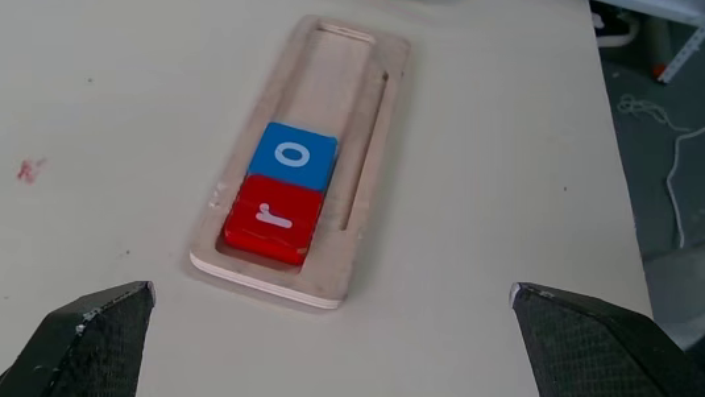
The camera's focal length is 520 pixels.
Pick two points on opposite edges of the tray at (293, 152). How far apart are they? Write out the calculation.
True size: about 6.0 cm
Edges: (238, 136), (378, 179)
Size in pixels = sqrt((378 - 238)^2 + (179 - 136)^2) = 146 px
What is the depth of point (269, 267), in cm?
18.2
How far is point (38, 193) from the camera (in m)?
0.191
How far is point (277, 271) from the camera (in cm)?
18.1
